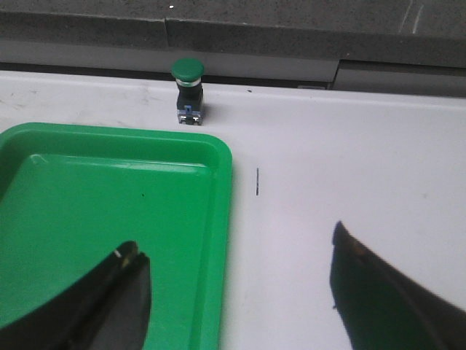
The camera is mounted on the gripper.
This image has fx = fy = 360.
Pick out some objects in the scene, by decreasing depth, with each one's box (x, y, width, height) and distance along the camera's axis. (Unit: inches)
- green push button switch: [171, 58, 33, 24], 16.1 in
- green plastic tray: [0, 123, 232, 227], 15.1 in

